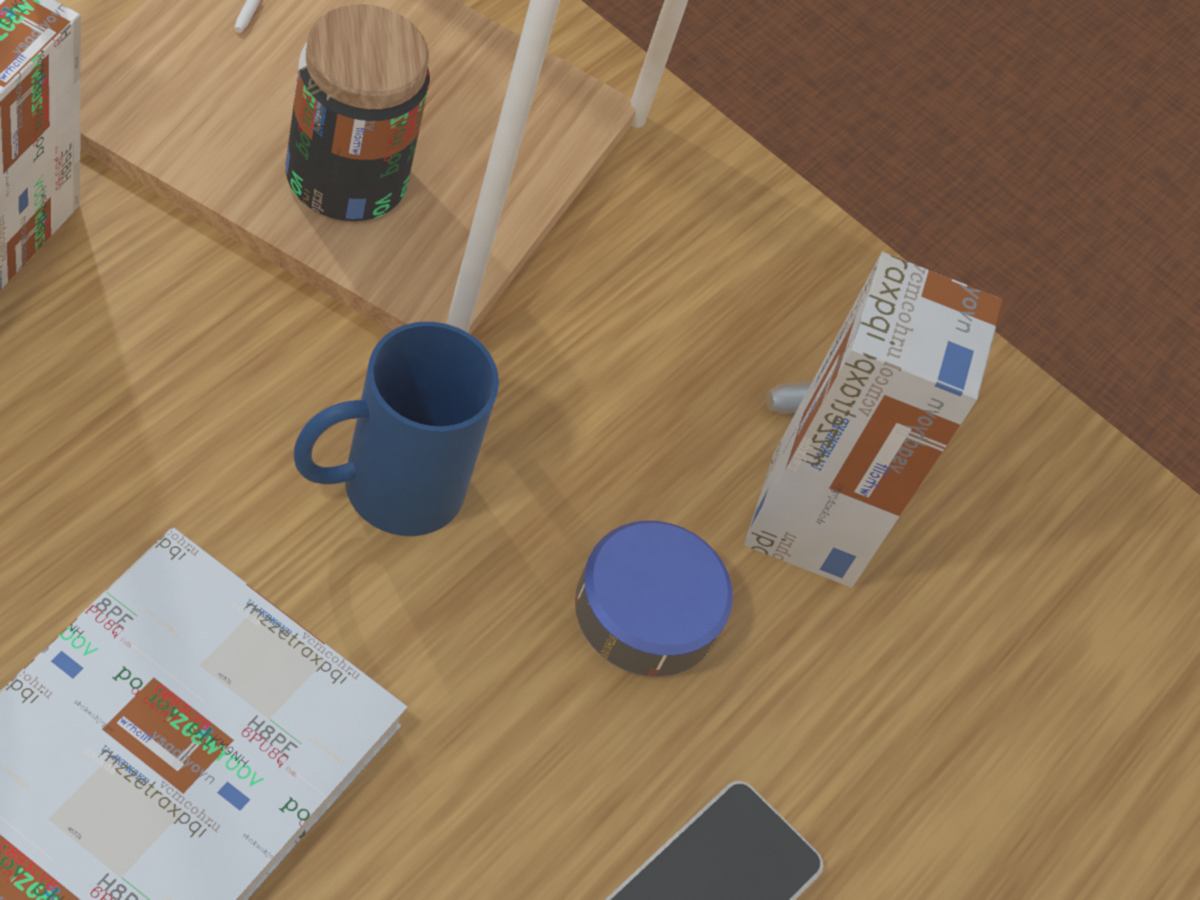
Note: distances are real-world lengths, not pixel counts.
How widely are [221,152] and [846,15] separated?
1.271m

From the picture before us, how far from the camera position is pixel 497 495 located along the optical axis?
3.917ft

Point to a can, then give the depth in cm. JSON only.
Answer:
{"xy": [653, 598], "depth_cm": 113.9}

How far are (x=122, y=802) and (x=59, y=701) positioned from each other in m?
0.064

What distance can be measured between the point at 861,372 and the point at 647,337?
0.248 metres

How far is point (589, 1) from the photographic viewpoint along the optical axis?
7.557 feet

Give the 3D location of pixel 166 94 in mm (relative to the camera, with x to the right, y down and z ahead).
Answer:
(-269, -221, 1278)

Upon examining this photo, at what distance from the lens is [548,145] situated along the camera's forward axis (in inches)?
52.08

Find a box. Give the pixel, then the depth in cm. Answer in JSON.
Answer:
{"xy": [874, 419], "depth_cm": 108.1}

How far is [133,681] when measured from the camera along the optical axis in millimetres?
1059

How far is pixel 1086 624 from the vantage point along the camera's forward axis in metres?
1.234

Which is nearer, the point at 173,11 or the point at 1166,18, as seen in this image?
the point at 173,11

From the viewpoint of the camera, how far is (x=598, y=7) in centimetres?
230.1

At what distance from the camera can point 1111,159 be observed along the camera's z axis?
2347mm

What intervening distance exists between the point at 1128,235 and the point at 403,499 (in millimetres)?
1375

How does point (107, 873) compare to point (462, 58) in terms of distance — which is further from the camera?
point (462, 58)

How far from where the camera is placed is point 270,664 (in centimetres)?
108.0

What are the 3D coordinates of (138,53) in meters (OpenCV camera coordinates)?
(-0.289, -0.249, 1.291)

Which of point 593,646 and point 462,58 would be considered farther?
point 462,58
